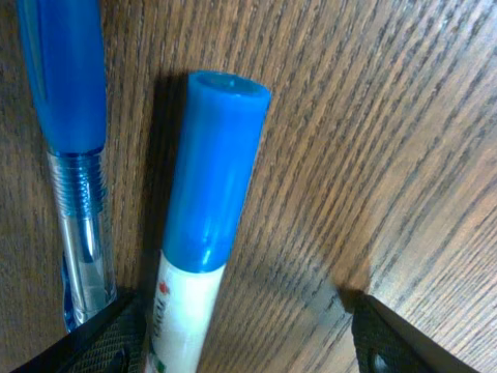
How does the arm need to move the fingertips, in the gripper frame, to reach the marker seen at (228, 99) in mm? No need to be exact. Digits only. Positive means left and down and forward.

[3, -61, -17]

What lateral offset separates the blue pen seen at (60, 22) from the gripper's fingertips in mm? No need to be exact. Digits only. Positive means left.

28

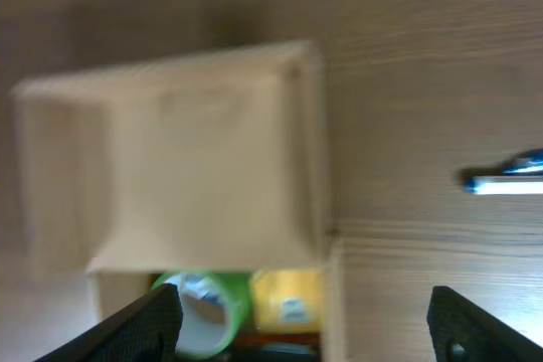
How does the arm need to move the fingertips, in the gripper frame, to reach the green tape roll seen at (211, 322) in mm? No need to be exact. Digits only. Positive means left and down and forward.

[101, 210, 179]

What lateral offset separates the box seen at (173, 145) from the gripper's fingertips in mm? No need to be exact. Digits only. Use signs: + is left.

96

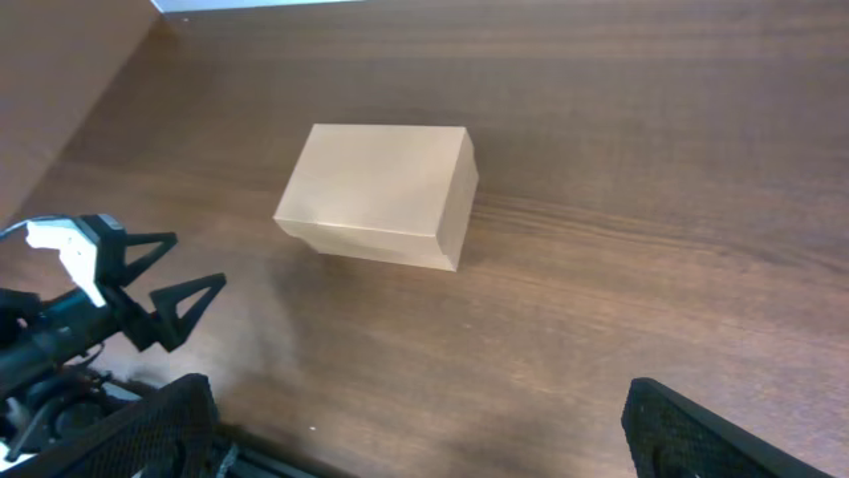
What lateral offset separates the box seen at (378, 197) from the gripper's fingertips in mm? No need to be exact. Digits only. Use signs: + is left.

47

